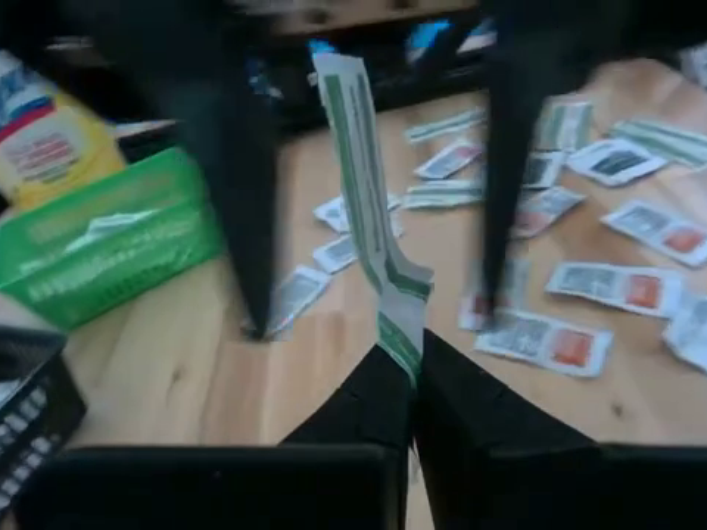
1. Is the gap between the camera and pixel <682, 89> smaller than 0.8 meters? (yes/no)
yes
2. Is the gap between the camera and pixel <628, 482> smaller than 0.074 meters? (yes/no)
yes
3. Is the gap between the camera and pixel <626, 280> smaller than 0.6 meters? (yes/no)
yes
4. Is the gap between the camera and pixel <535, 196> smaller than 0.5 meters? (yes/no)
yes
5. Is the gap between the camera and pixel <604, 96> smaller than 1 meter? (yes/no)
yes
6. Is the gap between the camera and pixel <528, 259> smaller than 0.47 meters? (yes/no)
yes
